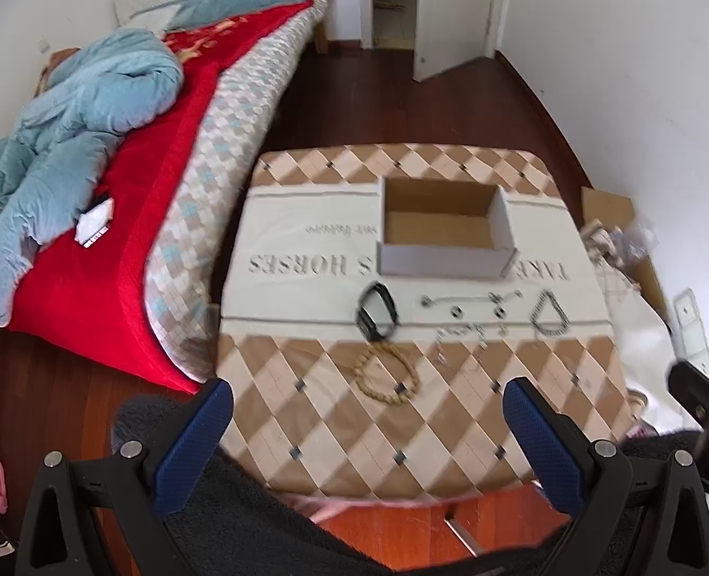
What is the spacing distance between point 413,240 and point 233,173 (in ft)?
1.26

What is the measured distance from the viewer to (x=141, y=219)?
457mm

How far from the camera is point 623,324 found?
2.012 ft

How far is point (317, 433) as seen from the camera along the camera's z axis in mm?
350

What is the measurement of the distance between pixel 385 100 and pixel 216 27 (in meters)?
0.95

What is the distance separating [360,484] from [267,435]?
12.2 centimetres

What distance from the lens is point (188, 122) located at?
58.5 centimetres

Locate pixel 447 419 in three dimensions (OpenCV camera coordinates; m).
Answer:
(0.107, 0.154, 0.348)

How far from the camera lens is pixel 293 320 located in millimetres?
418

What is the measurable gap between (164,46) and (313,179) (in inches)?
34.57

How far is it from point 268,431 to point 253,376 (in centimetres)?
7.2

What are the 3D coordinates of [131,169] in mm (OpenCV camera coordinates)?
(-466, -244, 530)

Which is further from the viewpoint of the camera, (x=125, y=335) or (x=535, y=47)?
(x=535, y=47)

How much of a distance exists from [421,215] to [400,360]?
230 mm

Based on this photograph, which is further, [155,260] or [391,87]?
[391,87]

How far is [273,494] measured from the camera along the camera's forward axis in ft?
1.05

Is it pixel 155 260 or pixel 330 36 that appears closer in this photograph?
pixel 155 260

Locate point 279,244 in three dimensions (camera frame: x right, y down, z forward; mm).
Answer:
(-113, -64, 478)

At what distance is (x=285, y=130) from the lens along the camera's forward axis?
1.34m

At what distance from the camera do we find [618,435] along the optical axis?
30.6cm

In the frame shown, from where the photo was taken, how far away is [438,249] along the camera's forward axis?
38.5 cm

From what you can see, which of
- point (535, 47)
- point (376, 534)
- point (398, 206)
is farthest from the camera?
point (535, 47)

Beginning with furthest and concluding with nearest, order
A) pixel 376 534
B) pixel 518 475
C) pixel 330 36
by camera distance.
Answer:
pixel 330 36 > pixel 376 534 > pixel 518 475
